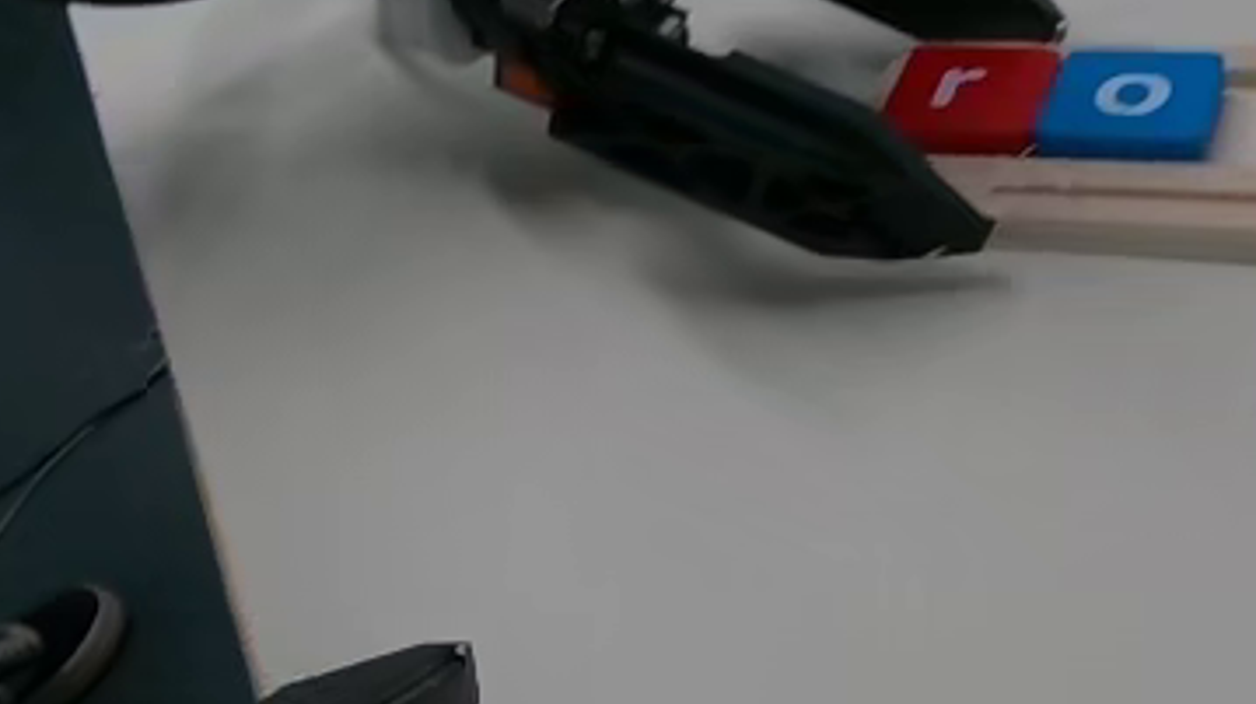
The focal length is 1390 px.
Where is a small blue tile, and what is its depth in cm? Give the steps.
Location: (1124, 103)
Edge pixels: (1047, 106), (1222, 106)
Size in the image = 1222 - 1047 = 175 px
True size ≈ 3.3 cm
Distance = focal length * true size / size in the image = 1390 * 3.3 / 175 = 26.2 cm
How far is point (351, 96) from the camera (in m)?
0.34
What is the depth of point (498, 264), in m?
0.28
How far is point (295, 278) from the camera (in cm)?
29.7
